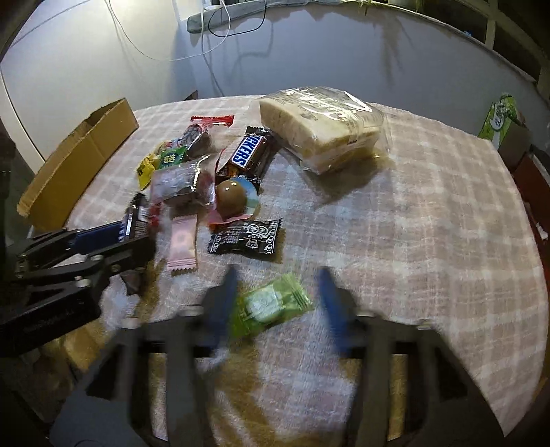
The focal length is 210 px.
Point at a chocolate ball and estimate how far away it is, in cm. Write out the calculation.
Pixel: (230, 193)
Opposite edges: (231, 180), (231, 216)
Span in pixels = 216 - 180 = 36 px
True span ≈ 2.7 cm
Depth = focal length × true span / span in pixels = 210 × 2.7 / 36 = 15.8 cm
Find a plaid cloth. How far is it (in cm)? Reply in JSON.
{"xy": [425, 230], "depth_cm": 13.4}
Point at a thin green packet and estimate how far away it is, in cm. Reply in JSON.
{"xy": [281, 300], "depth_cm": 11.7}
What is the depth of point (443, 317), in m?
0.092
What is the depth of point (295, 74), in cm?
58.6
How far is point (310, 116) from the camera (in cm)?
15.9
